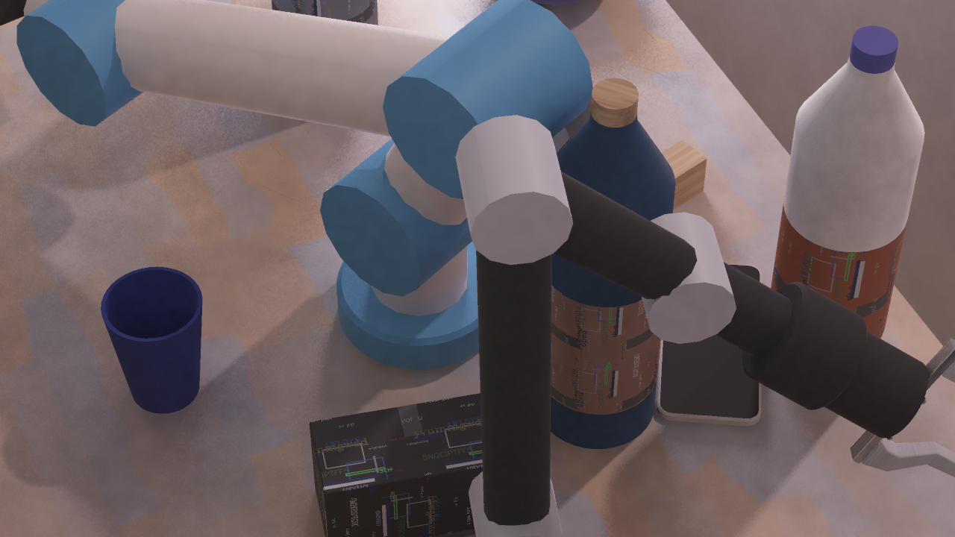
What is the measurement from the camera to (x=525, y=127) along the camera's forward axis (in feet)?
3.842

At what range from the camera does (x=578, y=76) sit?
1.432m

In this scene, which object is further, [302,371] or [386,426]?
[302,371]

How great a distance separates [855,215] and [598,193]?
0.302m

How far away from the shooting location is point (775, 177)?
176.4 cm

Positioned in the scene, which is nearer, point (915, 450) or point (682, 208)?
point (915, 450)

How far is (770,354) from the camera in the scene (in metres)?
1.341

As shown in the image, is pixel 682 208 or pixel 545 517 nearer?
pixel 545 517

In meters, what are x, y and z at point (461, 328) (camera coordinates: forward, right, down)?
(1.603, -0.012, 0.045)

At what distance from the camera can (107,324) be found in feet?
5.008

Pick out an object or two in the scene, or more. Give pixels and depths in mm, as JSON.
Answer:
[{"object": "box", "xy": [399, 470], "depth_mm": 1457}, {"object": "bottle", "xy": [595, 308], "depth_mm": 1457}]

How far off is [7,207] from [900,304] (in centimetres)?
72.0

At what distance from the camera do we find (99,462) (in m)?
1.560

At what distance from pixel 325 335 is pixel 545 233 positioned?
0.515 meters

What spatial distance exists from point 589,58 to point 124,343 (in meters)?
0.543

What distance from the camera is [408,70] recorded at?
1.418 metres

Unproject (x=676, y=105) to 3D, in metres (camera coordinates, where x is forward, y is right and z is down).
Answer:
(1.824, 0.170, -0.139)

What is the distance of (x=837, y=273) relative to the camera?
150.8 centimetres
